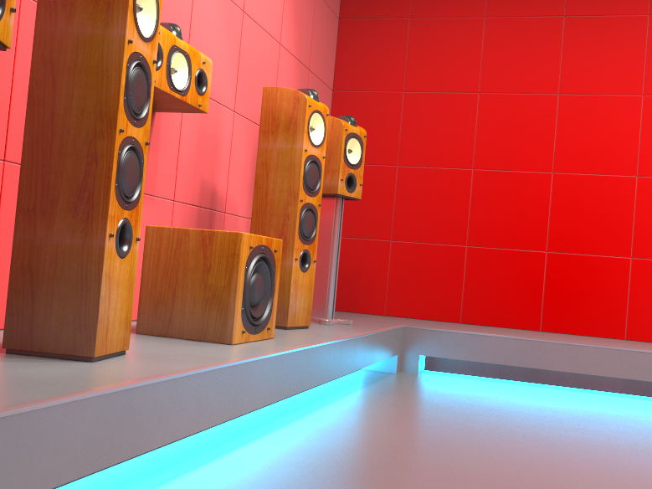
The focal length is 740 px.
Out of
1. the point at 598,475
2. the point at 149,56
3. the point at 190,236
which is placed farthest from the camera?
the point at 190,236

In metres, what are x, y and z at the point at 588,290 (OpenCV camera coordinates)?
(1.62, 0.28, 4.52)

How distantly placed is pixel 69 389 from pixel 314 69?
3.63m

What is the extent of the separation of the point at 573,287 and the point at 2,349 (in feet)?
11.7

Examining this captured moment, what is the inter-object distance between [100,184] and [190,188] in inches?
60.5

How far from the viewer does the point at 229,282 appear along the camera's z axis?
2.37 m

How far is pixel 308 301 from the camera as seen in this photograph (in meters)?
3.27

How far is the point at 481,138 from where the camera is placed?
15.7 feet

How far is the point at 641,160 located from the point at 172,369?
365cm

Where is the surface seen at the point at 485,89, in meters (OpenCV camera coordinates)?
(1.04, -1.01, 4.79)

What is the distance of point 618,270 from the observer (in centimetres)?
447

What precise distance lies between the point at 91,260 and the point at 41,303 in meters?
0.16

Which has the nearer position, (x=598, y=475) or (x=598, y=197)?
(x=598, y=475)

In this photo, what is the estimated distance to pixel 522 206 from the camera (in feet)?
15.3

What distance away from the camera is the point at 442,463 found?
207 centimetres

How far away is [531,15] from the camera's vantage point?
4.73 m

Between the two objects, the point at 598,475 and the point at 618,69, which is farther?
the point at 618,69

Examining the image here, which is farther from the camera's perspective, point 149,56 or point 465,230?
point 465,230

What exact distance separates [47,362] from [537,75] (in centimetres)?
384

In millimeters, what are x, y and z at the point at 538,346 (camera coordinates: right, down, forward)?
(1106, 529, 3824)

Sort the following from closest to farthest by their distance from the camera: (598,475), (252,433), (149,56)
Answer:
(149,56) < (598,475) < (252,433)

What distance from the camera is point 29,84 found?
180 centimetres

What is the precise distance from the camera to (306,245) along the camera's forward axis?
127 inches
